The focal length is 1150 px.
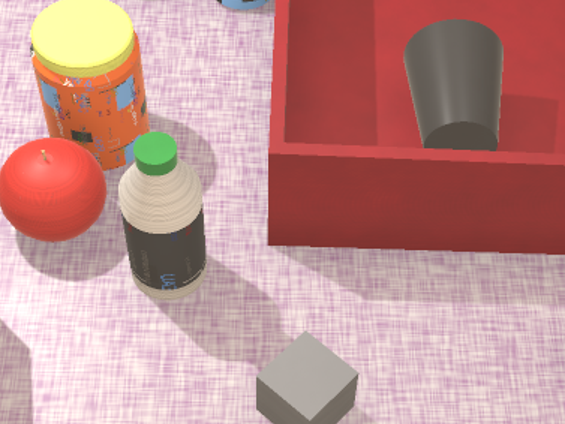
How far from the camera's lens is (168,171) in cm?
82.5

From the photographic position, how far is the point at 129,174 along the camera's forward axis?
0.845 meters

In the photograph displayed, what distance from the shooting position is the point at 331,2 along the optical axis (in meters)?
1.131

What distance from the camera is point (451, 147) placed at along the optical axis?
3.176 feet

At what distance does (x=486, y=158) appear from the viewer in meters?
0.866

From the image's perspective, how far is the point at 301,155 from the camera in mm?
864

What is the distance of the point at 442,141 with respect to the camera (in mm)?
962

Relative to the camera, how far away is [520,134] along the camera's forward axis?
1.035m

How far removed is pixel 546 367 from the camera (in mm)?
894
